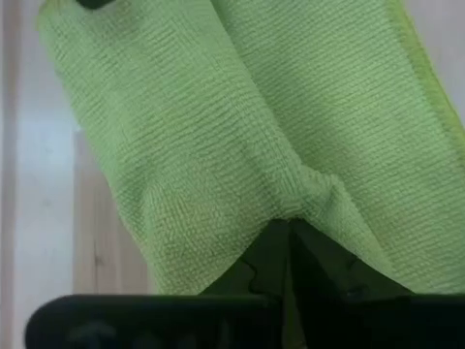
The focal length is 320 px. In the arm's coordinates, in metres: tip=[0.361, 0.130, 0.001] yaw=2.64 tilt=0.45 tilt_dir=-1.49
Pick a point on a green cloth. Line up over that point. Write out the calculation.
Green cloth: pixel (310, 155)
Going straight down, the gripper lands at: (292, 226)
Error right in the picture: about 0.007 m
Error up in the picture: about 0.027 m
Picture right, in the arm's axes = (cos(yaw), sin(yaw)) = (cos(2.64), sin(2.64)) = (-0.877, 0.481)
Picture up, in the arm's axes = (-sin(yaw), cos(yaw)) = (-0.481, -0.877)
Move = error right * picture right + error up * picture up = 0.007 * (-0.877, 0.481) + 0.027 * (-0.481, -0.877) = (-0.019, -0.020) m
Goal = tip + move = (0.361, 0.130) + (-0.019, -0.020) = (0.342, 0.110) m
Distance to move = sqrt((-0.019)^2 + (-0.020)^2) = 0.028 m
Already lined up (within 0.02 m)? 0.028 >= 0.02, so no
